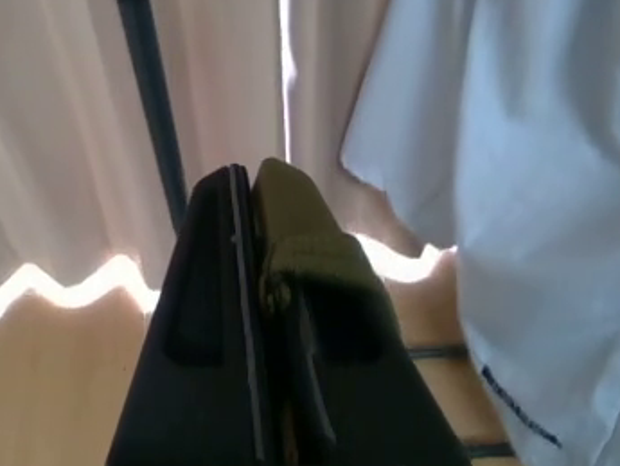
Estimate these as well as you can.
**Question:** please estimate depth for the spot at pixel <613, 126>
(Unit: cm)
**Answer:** About 44.2 cm from the camera.

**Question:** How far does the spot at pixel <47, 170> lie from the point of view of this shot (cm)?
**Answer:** Close to 75.6 cm.

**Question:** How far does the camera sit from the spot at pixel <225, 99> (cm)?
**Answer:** About 70.2 cm from the camera.

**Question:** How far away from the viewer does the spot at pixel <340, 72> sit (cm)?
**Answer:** 73.3 cm from the camera.

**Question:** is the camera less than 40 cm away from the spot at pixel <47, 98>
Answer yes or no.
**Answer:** no

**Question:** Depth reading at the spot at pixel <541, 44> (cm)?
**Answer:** 46.6 cm, roughly.

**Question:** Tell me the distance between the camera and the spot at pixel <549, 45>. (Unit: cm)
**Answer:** Looks like 46.3 cm.

